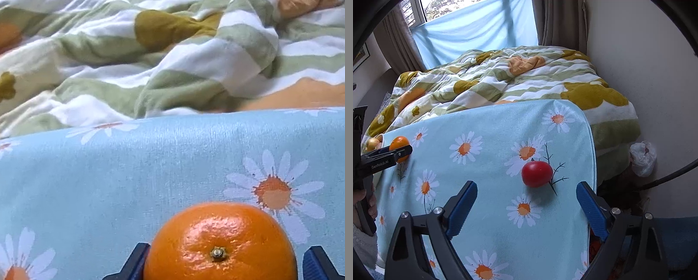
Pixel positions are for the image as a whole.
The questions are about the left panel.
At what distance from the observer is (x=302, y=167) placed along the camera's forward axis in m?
0.144

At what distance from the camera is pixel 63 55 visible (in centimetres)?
52.8

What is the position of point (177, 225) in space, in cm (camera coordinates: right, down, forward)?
(0.1, 2.9, 9.6)

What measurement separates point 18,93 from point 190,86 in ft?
1.211

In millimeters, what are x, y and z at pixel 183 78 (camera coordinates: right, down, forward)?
(13, -83, 378)

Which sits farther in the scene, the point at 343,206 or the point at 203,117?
the point at 203,117

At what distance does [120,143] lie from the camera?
0.567 ft

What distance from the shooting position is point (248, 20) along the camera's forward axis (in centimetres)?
45.9

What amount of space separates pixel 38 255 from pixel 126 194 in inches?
2.44

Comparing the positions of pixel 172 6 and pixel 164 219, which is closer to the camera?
pixel 164 219

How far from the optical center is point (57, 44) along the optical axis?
1.727 ft

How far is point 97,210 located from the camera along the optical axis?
14.7 centimetres

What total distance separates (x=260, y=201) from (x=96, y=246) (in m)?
0.088

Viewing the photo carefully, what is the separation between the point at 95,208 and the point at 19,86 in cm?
48.0

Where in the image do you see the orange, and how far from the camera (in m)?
[220, 276], 0.077 m

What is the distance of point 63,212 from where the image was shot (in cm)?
15.0

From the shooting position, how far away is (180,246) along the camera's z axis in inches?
3.46

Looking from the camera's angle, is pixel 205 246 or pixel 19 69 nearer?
pixel 205 246
